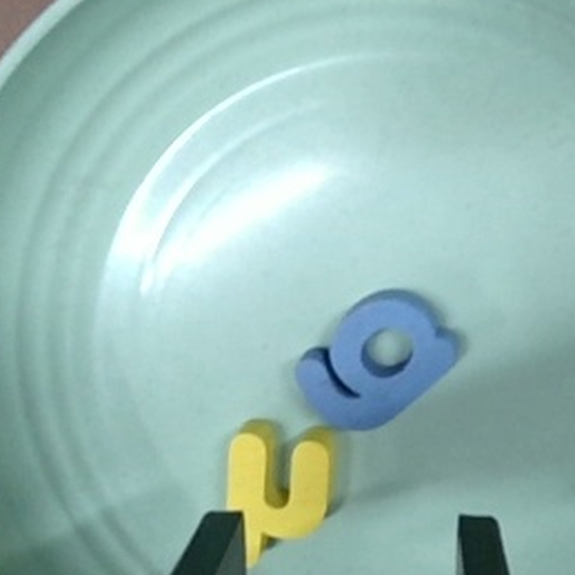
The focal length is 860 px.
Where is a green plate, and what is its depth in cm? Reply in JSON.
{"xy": [418, 32], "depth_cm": 17.9}
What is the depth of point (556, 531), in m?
0.199
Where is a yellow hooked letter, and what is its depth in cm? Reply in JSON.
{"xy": [283, 516], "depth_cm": 19.6}
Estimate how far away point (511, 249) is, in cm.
18.9
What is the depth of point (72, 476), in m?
0.202
